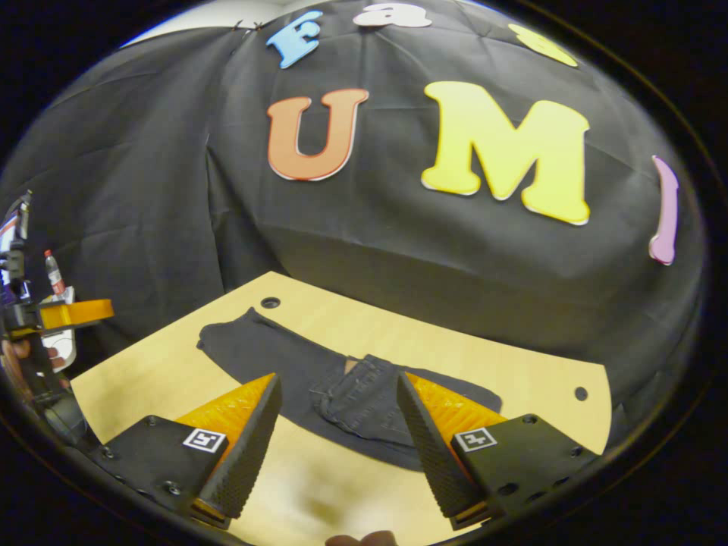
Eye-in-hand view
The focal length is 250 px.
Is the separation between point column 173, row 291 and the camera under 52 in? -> Yes.
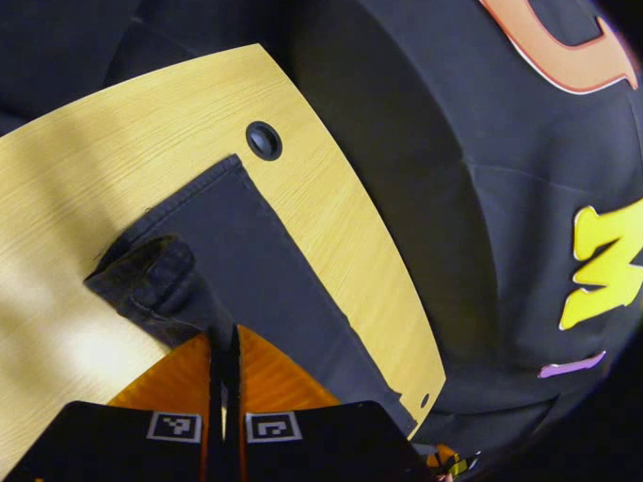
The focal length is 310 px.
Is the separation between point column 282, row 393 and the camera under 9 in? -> Yes.
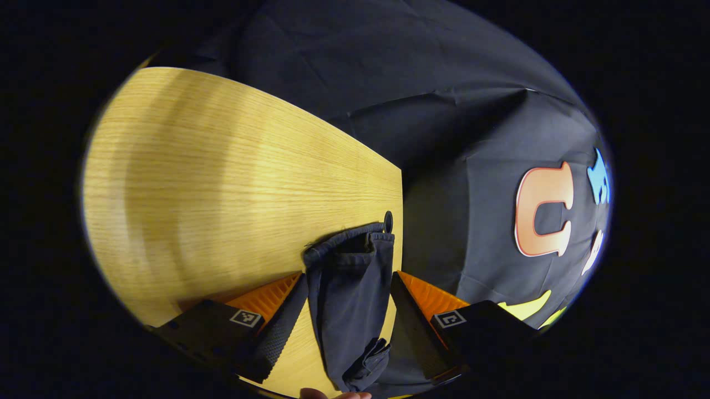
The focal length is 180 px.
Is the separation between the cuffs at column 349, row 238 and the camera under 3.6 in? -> No.
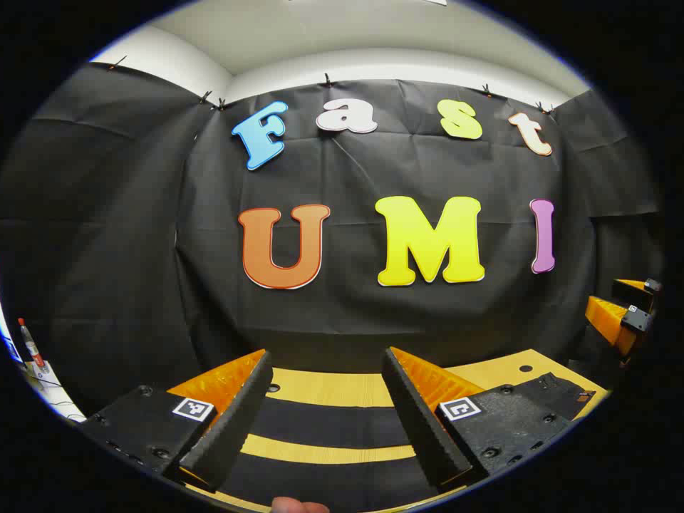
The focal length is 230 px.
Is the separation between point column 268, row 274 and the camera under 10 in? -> No.
